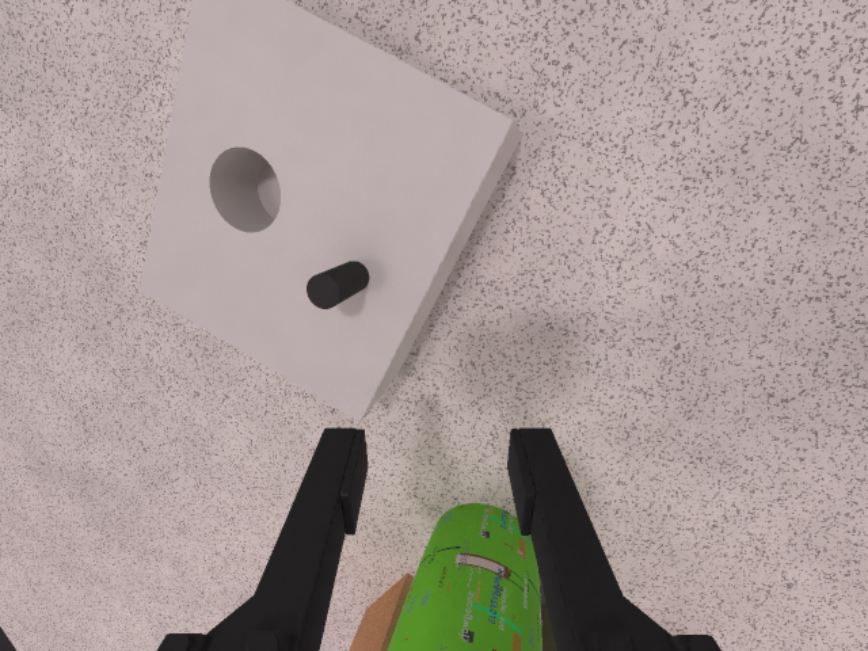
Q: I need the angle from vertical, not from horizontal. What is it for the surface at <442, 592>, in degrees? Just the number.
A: 2
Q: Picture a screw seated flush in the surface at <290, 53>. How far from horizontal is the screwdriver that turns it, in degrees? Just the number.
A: 90
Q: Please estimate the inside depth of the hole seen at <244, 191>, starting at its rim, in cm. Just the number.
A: 3.7
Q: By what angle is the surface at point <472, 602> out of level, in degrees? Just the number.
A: 89
